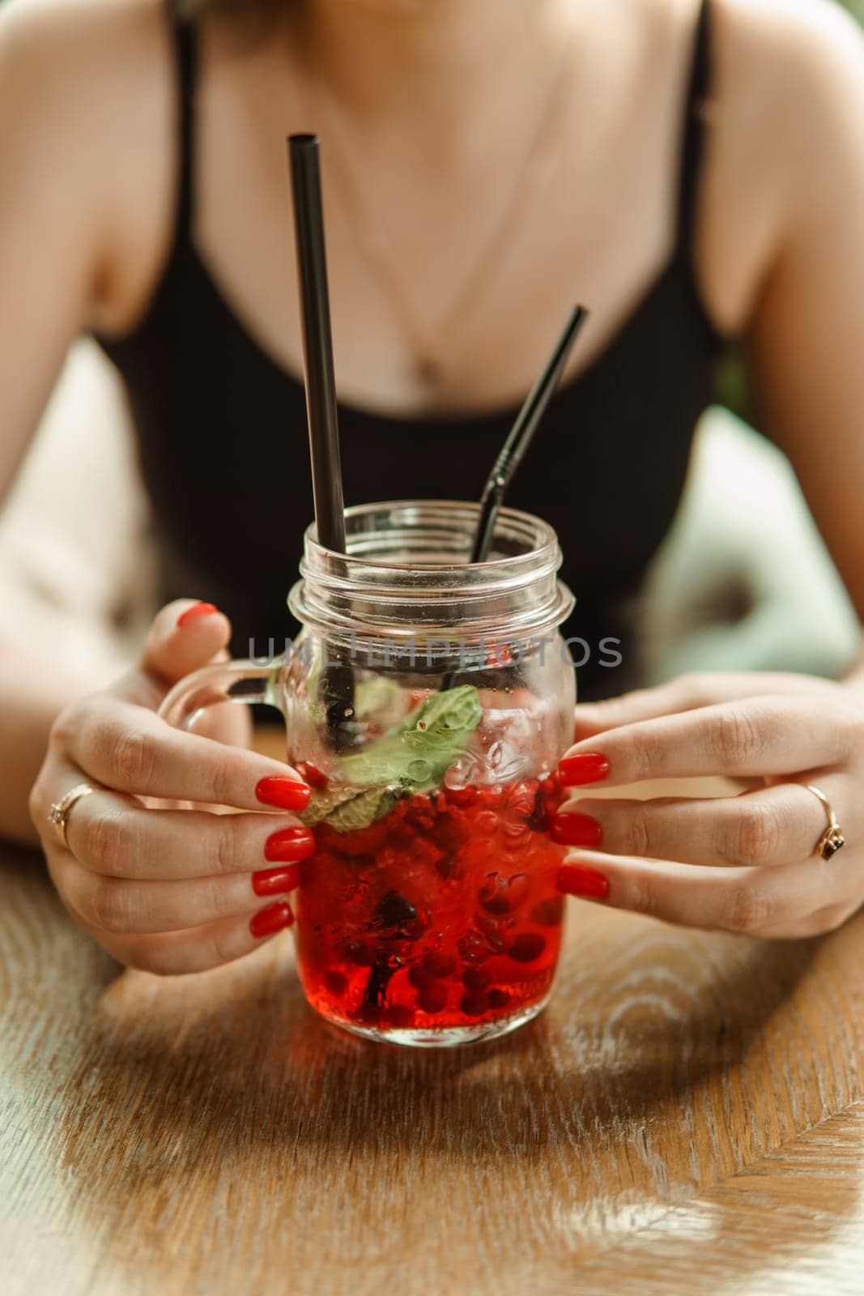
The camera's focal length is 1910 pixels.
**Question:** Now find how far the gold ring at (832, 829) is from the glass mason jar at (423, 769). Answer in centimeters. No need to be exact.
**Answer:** 11cm

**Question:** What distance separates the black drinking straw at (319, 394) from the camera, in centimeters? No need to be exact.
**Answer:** 46cm

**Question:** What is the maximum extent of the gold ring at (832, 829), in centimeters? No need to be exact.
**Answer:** 2cm

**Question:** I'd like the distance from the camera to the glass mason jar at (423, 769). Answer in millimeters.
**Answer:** 461mm

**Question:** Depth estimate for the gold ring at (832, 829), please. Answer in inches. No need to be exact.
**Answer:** 20in

